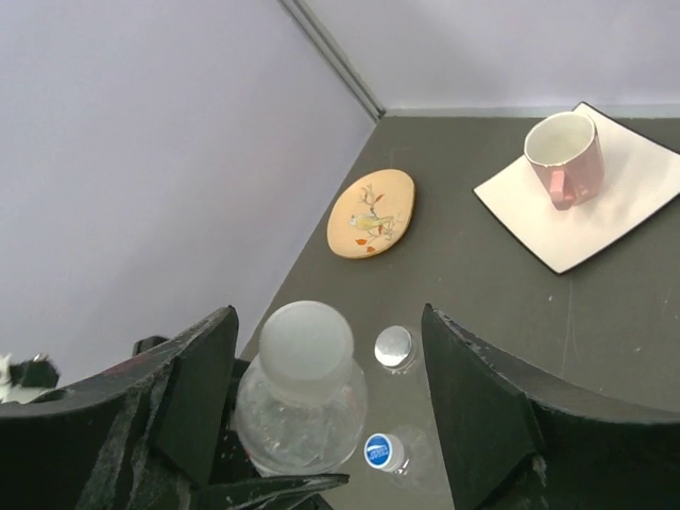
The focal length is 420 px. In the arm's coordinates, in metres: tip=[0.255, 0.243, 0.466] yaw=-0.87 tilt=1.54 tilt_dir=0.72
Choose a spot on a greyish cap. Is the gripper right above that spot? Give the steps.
Greyish cap: at (393, 346)
Where the gripper would land: (575, 490)
Error right in the picture ~ -0.134 m
Error up in the picture ~ 0.153 m
Picture right, in the arm's axes = (cos(yaw), sin(yaw)) = (cos(-0.87), sin(-0.87)) = (0.645, -0.764)
Picture up, in the arm's axes = (-sin(yaw), cos(yaw)) = (0.764, 0.645)
Move = error right * picture right + error up * picture up = -0.134 * (0.645, -0.764) + 0.153 * (0.764, 0.645) = (0.030, 0.201) m
Goal = tip + move = (0.255, 0.243) + (0.030, 0.201) = (0.285, 0.444) m
Distance to move = sqrt(0.030**2 + 0.201**2) = 0.203 m
Lined up (within 0.02 m)? 0.203 >= 0.02, so no
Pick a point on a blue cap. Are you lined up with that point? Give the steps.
Blue cap: at (379, 451)
Where the gripper would land: (575, 490)
Error right in the picture ~ -0.119 m
Error up in the picture ~ 0.015 m
Picture right, in the arm's axes = (cos(yaw), sin(yaw)) = (cos(-0.87), sin(-0.87)) = (0.645, -0.764)
Picture up, in the arm's axes = (-sin(yaw), cos(yaw)) = (0.764, 0.645)
Move = error right * picture right + error up * picture up = -0.119 * (0.645, -0.764) + 0.015 * (0.764, 0.645) = (-0.065, 0.101) m
Goal = tip + move = (0.255, 0.243) + (-0.065, 0.101) = (0.190, 0.344) m
Distance to move = sqrt((-0.065)**2 + 0.101**2) = 0.120 m
Lined up (within 0.02 m)? 0.120 >= 0.02, so no
